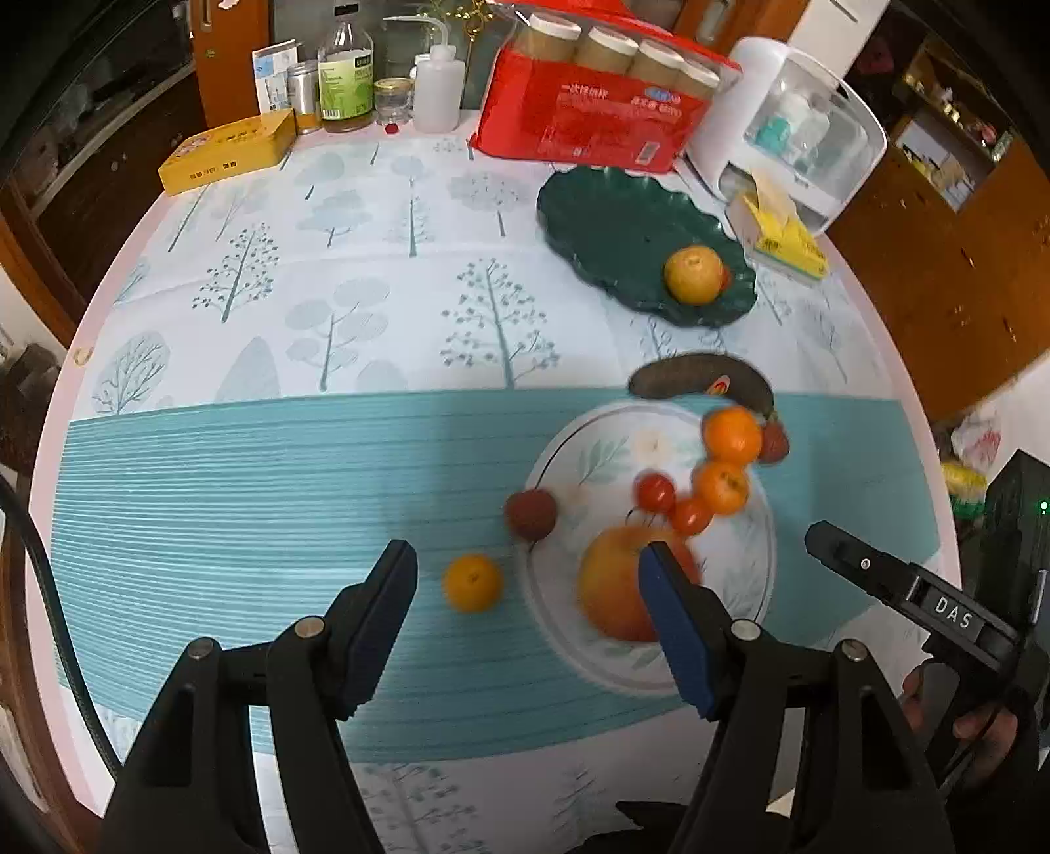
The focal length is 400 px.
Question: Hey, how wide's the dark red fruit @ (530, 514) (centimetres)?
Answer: Roughly 2.9 centimetres.

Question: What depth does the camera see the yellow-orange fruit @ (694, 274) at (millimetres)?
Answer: Roughly 302 millimetres.

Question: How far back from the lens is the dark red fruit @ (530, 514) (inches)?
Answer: Roughly 8.4 inches.

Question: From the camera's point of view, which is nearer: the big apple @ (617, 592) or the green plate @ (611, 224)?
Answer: The big apple.

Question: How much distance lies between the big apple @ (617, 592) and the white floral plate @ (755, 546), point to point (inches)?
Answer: Roughly 6.0 inches.

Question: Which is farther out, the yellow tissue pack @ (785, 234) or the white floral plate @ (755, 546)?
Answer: The yellow tissue pack.

